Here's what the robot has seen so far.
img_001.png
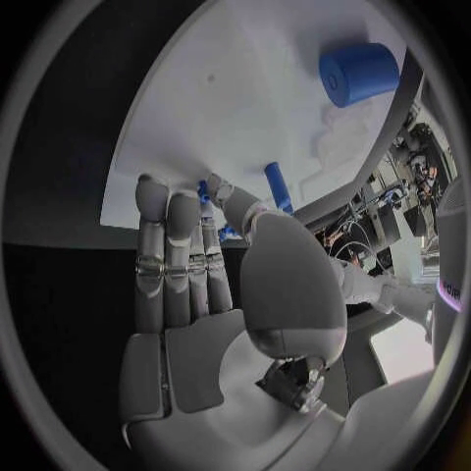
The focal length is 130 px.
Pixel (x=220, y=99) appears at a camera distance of 7.0 centimeters.
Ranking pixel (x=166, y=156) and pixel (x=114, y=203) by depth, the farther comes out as pixel (x=114, y=203).
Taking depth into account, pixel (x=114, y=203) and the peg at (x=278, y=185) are 18.4 centimeters apart.
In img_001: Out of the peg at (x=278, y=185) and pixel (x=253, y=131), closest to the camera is pixel (x=253, y=131).
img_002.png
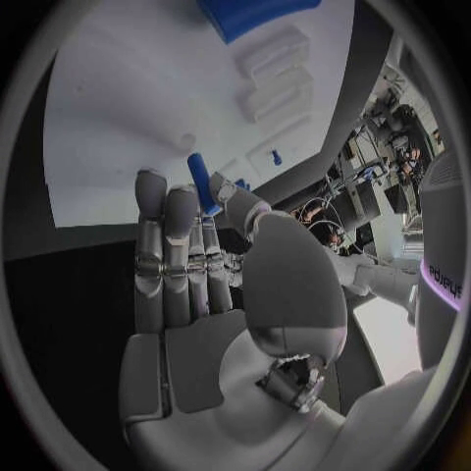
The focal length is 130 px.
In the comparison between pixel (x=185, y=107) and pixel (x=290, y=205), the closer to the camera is pixel (x=185, y=107).
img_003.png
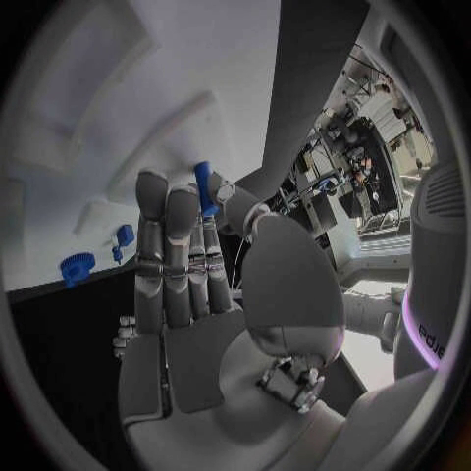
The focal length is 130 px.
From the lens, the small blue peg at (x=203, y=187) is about 12.4 centimeters away.
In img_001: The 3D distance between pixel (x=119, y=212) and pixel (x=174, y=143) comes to 11.4 centimeters.
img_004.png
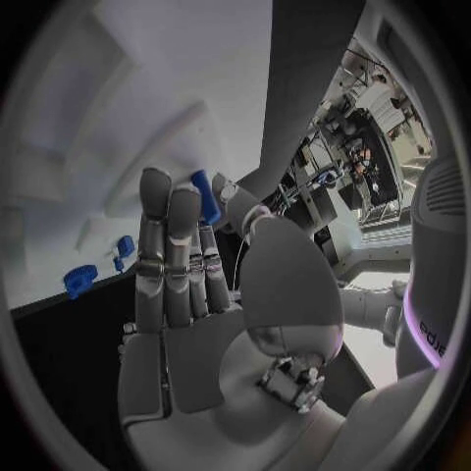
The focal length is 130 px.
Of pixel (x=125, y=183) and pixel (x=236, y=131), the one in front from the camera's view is pixel (x=125, y=183).
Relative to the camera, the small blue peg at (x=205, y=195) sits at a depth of 12.1 centimeters.
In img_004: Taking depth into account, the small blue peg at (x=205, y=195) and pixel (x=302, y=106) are 15.0 centimeters apart.
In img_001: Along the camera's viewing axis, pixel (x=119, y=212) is 13.3 centimeters out.
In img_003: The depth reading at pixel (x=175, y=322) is 7.9 centimeters.
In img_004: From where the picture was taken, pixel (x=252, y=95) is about 8.2 centimeters away.
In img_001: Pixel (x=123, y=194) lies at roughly 11.1 centimeters from the camera.
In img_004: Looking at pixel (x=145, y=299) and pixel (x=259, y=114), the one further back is pixel (x=259, y=114).
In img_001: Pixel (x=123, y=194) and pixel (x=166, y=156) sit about 6.7 centimeters from each other.
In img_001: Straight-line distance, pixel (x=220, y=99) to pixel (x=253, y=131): 3.8 centimeters.
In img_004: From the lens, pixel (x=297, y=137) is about 19.2 centimeters away.
